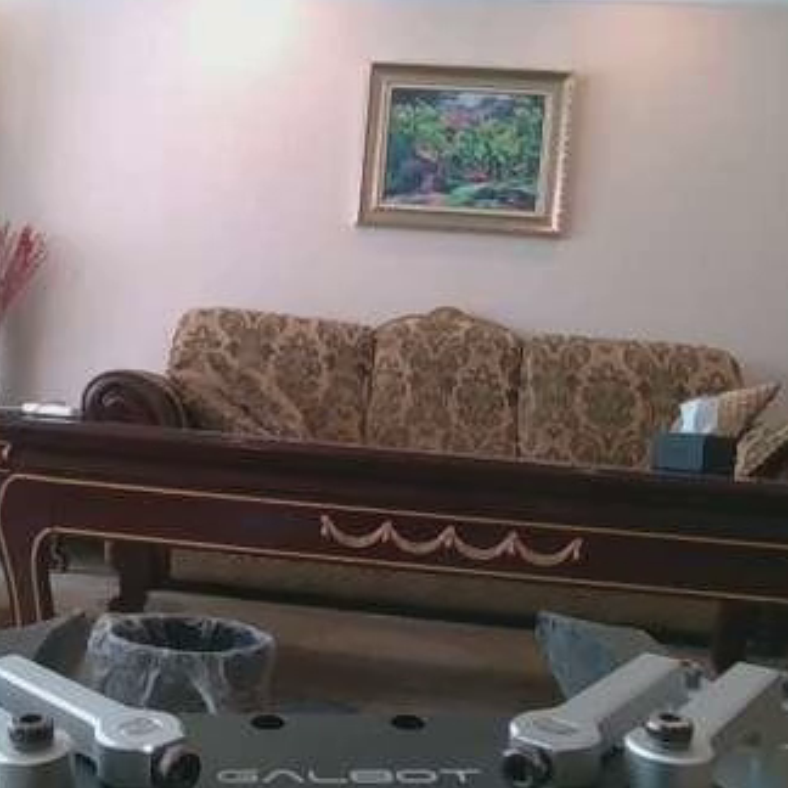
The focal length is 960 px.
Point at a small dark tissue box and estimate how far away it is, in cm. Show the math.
Pixel: (677, 453)
Opposite edges: (652, 451), (734, 456)
Apparent size = sqrt((734 - 652)^2 + (456 - 451)^2) = 82 px
Real size: about 16.0 cm
Depth = focal length * real size / apparent size = 960 * 16.0 / 82 = 187.3 cm
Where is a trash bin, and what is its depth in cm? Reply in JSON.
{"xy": [173, 662], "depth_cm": 112.5}
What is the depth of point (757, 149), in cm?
359.9
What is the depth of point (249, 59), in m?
3.854
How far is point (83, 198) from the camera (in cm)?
392.6
